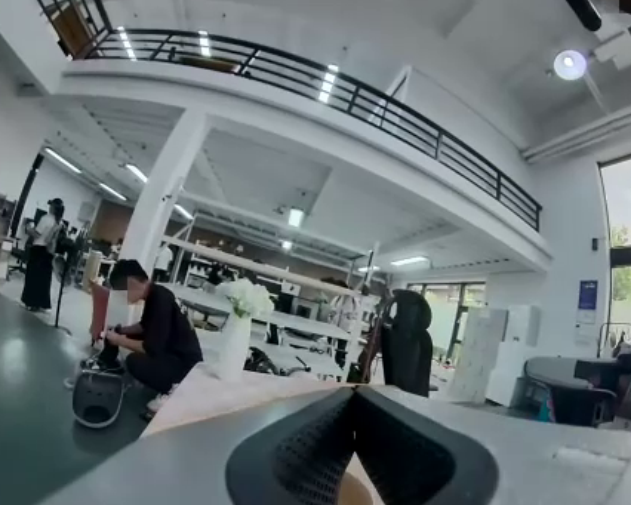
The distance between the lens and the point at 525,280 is 9.8 ft.
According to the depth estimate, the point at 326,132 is 7.0 ft from the camera.
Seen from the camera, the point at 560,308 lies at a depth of 7.3 ft.
